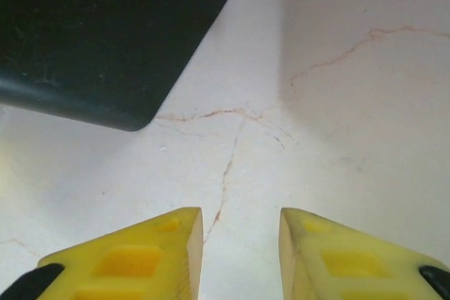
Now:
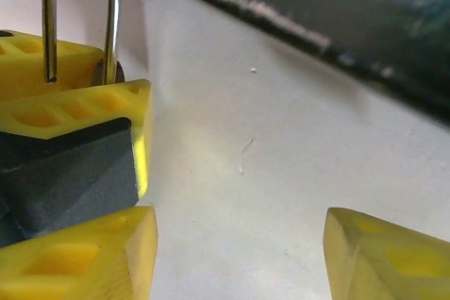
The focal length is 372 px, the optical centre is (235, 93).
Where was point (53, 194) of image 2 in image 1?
out of view
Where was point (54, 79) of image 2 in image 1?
out of view
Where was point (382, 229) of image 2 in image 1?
on the gripper
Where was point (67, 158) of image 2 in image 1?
out of view
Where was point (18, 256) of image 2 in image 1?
on the gripper
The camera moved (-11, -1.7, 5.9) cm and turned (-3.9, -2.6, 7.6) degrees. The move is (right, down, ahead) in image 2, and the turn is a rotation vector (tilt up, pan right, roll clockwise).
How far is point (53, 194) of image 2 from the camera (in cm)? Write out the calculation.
Same point in image 1: out of view, so can't triangulate
Estimated depth ≈ 9.0 cm
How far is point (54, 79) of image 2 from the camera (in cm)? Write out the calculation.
Same point in image 1: out of view, so can't triangulate
Estimated depth ≈ 13.5 cm
